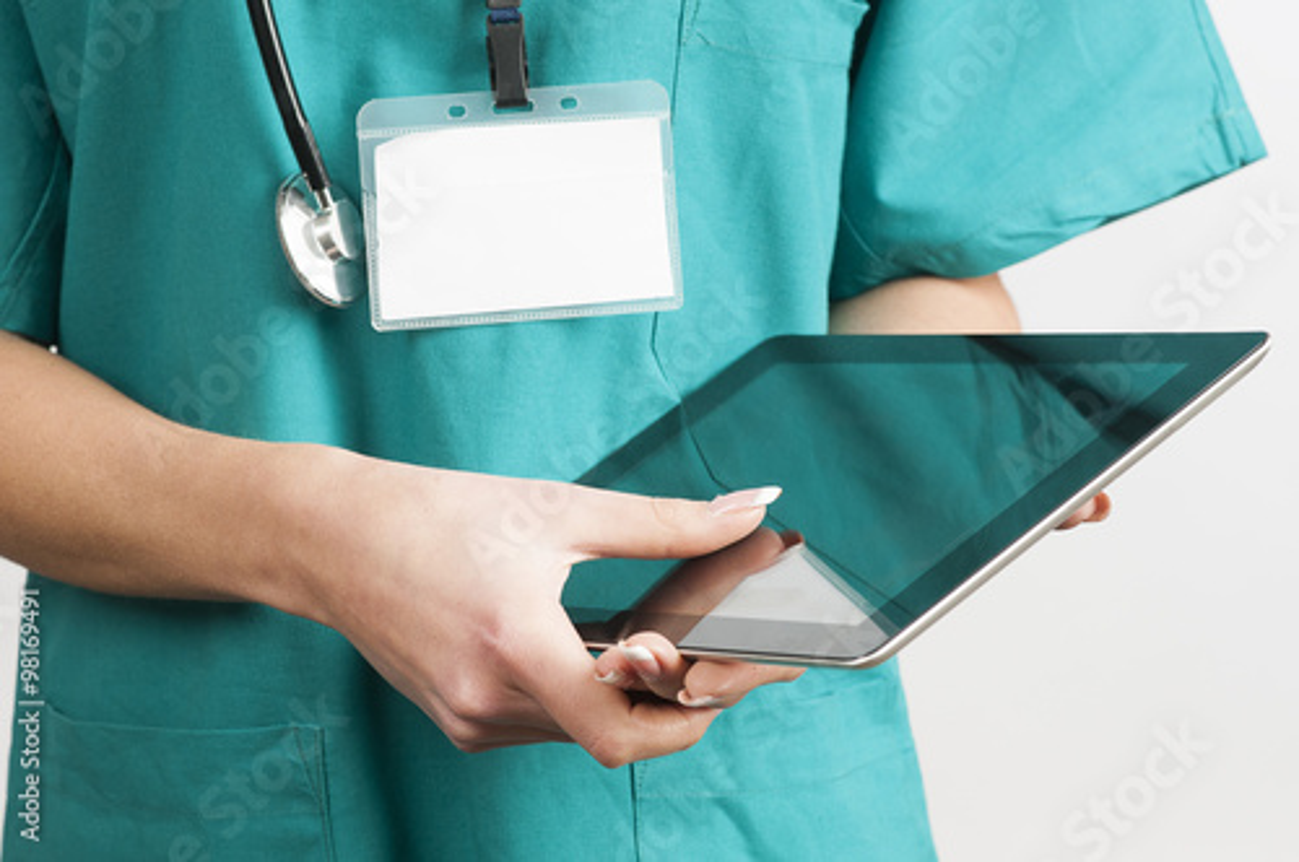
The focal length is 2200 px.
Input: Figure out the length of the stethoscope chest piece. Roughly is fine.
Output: That's around 44 mm.
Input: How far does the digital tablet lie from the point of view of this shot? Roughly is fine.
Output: I'd say 672 mm.
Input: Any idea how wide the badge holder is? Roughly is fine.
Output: Somewhere near 100 mm.
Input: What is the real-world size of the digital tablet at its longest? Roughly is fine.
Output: Roughly 221 mm at its longest.
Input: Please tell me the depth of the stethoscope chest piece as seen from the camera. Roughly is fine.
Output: About 699 mm from the camera.
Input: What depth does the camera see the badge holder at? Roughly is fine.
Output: That's 714 mm.
